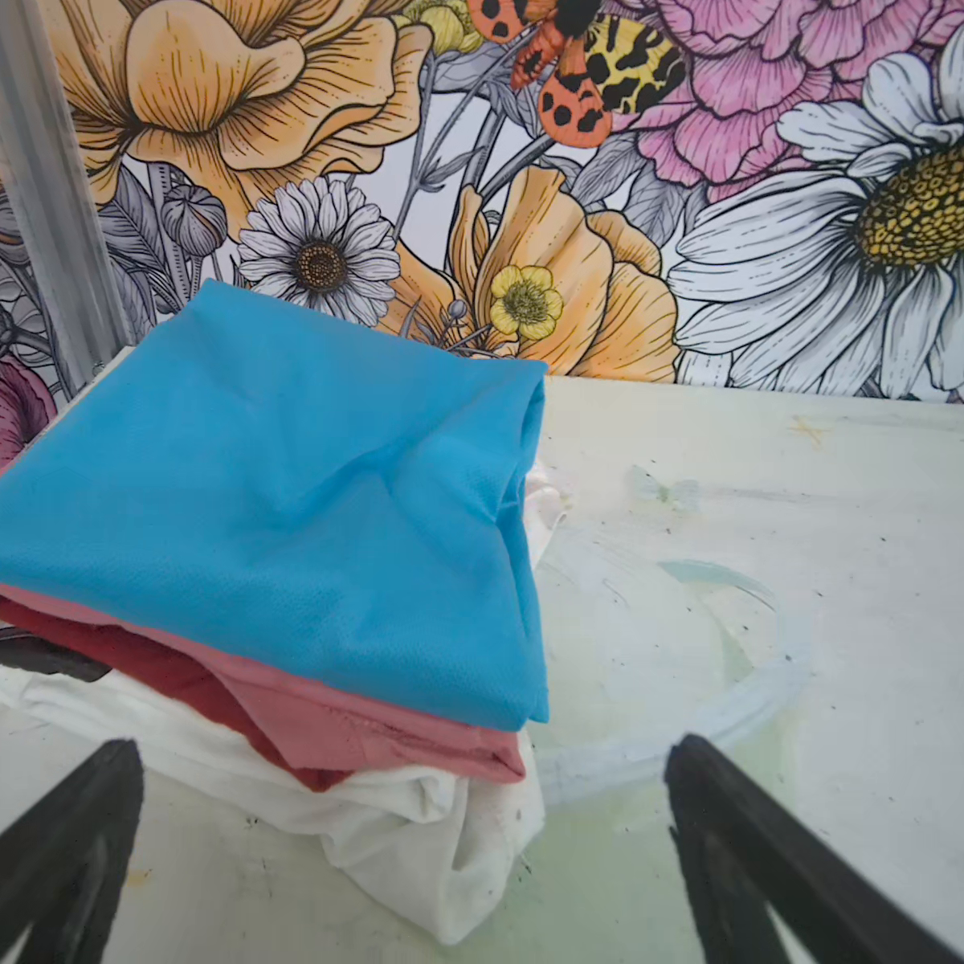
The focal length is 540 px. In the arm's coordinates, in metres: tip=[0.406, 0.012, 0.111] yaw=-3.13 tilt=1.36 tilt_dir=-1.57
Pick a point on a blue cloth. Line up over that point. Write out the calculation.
Blue cloth: pixel (273, 493)
Where the gripper would land: (393, 943)
Gap right in the image ~ -0.046 m
Gap up in the image ~ 0.100 m
Image right, in the arm's axes = (cos(yaw), sin(yaw)) = (cos(-3.13), sin(-3.13)) = (-1.000, -0.012)
Image up, in the arm's axes = (-sin(yaw), cos(yaw)) = (0.012, -1.000)
Move = gap right * image right + gap up * image up = -0.046 * (-1.000, -0.012) + 0.100 * (0.012, -1.000) = (0.047, -0.099) m
Goal = tip + move = (0.406, 0.012) + (0.047, -0.099) = (0.453, -0.087) m
Length of the move = sqrt(0.047**2 + (-0.099)**2) = 0.110 m
Lined up to begin with (within 0.02 m)? 0.110 >= 0.02, so no
